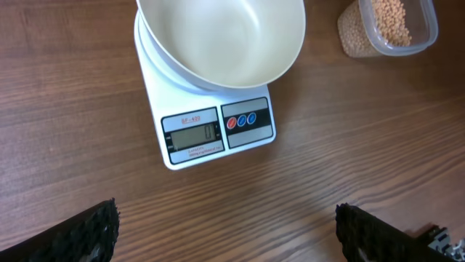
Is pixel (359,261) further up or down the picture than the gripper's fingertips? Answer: In the picture, pixel (359,261) appears further down.
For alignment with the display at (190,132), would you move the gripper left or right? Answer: My answer: left.
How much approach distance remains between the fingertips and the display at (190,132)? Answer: Looks like 17.5 cm.
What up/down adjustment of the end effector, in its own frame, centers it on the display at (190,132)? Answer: Shift 5.0 cm down.
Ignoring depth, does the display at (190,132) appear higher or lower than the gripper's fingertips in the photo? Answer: The display at (190,132) is higher in the photo.
